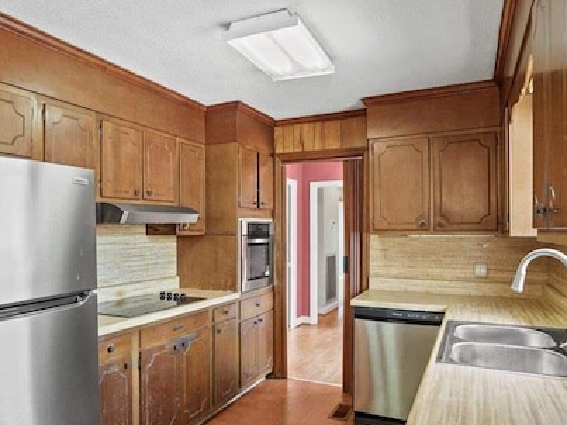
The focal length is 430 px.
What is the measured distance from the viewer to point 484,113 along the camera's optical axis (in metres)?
3.16

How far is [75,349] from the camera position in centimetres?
195

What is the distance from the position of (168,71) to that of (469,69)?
194cm

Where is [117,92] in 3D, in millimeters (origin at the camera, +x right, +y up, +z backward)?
(-1078, 777, -2723)

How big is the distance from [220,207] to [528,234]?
7.23 feet

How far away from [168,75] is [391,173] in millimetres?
1815

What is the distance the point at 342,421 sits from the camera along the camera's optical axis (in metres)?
3.19

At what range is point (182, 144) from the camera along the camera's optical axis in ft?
11.0

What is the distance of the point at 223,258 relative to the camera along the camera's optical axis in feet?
11.7

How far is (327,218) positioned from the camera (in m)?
6.83

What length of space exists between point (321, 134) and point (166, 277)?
1.85 metres

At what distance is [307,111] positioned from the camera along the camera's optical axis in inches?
148

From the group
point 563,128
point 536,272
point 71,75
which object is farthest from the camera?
point 536,272

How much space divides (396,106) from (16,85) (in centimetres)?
257

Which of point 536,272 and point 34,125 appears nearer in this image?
point 34,125

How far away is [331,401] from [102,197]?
8.03ft

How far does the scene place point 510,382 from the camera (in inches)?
59.7

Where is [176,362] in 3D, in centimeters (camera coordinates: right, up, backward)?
(-72, -101, -282)

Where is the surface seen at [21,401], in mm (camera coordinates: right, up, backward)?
(-1073, -775, -1683)

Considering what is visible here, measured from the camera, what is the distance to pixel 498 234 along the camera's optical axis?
3120 millimetres

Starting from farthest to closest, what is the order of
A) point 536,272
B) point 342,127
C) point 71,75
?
point 342,127 → point 536,272 → point 71,75

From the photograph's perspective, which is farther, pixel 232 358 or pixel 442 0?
pixel 232 358
